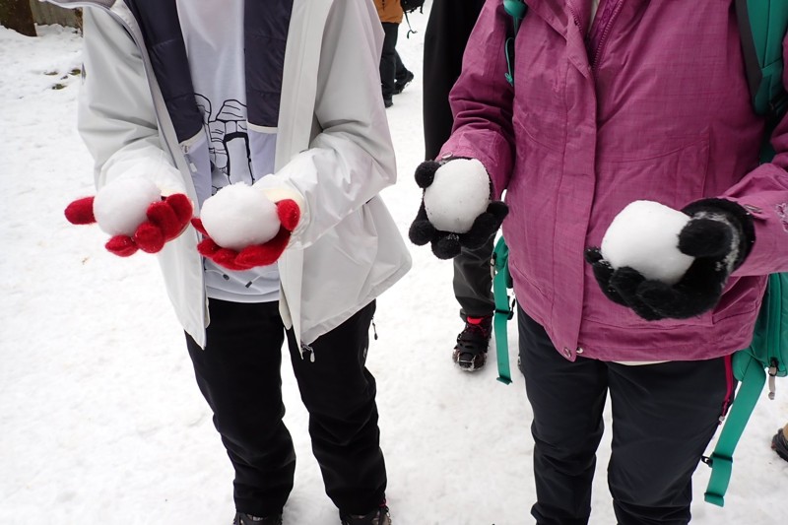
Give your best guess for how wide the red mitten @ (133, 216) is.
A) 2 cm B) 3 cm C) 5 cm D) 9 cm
D) 9 cm
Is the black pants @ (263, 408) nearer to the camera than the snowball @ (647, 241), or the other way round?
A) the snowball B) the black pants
A) the snowball
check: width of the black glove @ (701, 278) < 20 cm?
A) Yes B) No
A) Yes
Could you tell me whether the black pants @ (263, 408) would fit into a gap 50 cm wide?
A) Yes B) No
A) Yes
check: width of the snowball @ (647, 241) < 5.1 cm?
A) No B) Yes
A) No
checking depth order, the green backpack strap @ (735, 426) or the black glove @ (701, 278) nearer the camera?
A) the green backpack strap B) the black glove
B) the black glove
